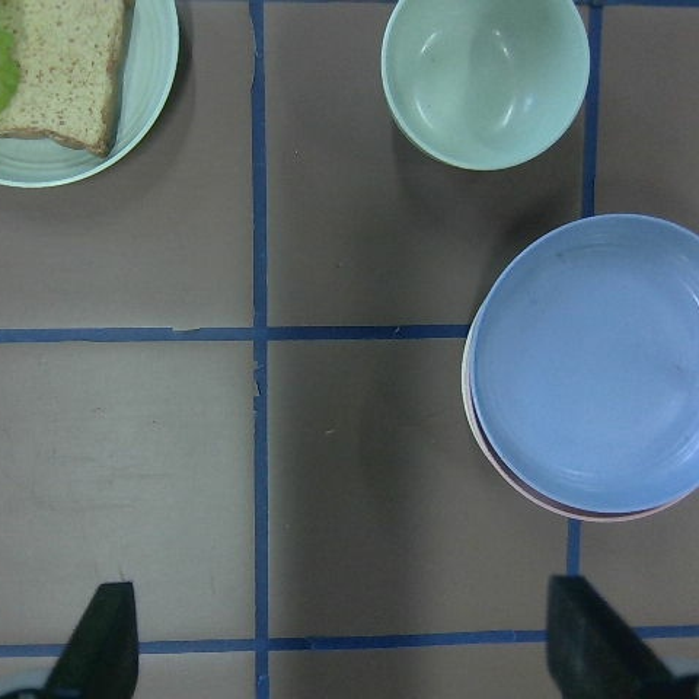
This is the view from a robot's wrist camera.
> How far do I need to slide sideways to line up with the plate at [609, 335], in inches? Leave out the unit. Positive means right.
8.9
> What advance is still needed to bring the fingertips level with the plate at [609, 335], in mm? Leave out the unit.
350
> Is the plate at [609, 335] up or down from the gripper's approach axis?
up
